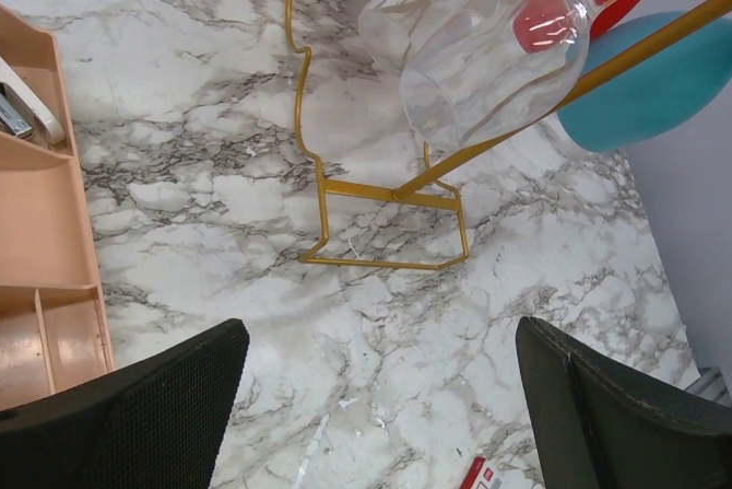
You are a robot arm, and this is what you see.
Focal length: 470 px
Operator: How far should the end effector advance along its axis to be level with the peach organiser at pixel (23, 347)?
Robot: about 6.1 centimeters
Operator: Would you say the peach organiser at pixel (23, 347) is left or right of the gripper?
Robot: left
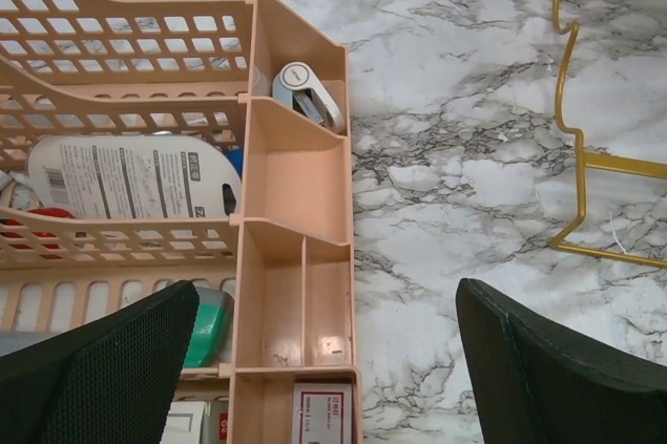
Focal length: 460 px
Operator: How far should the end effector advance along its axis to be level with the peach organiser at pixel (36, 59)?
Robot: about 24.9 centimeters
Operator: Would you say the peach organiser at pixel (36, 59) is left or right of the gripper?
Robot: left
